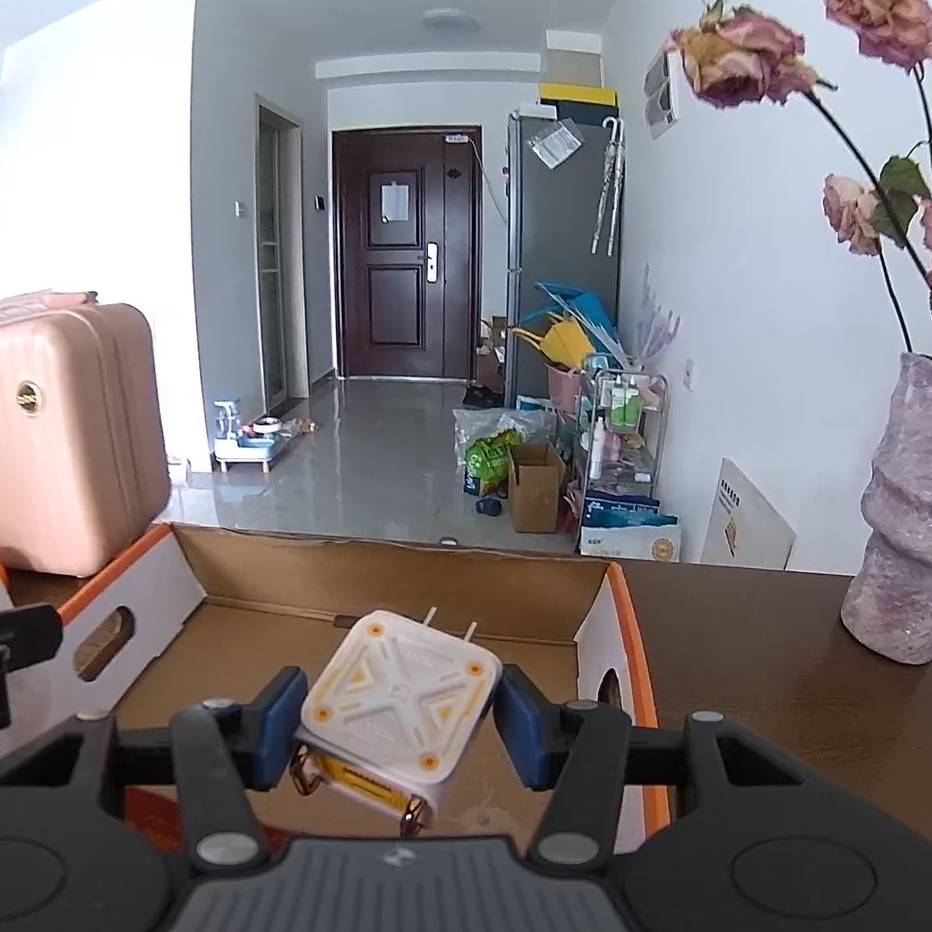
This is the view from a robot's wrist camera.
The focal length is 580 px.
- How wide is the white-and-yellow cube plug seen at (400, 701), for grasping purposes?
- About 3.6 cm, judging by the image.
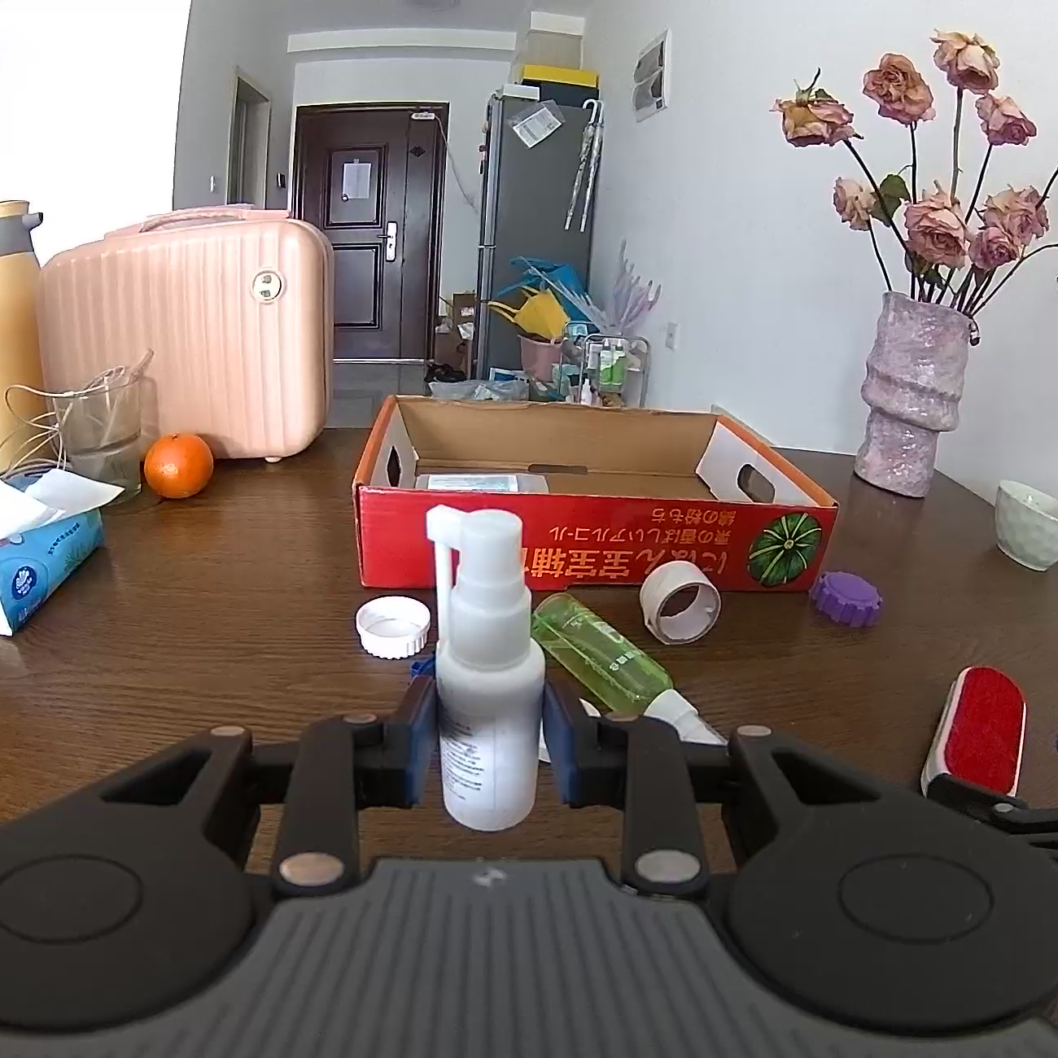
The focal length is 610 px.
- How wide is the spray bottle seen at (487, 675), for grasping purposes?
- About 2.4 cm, judging by the image.
